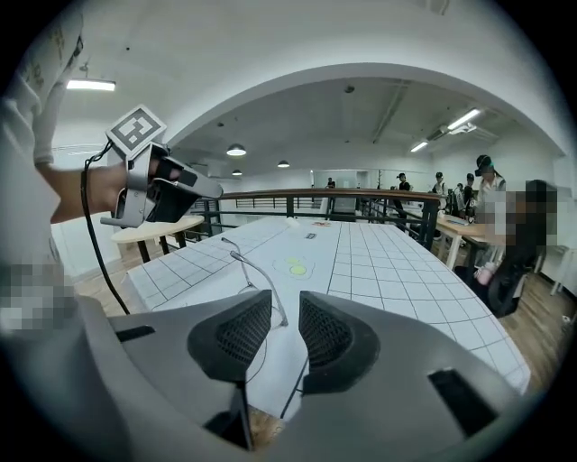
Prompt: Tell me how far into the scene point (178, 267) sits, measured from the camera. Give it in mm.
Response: 361

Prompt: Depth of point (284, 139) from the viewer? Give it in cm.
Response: 483.5

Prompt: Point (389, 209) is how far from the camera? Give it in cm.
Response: 222.9

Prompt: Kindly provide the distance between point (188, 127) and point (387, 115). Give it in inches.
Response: 186.0

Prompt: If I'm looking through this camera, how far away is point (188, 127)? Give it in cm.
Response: 156.8

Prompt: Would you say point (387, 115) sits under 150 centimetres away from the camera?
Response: No

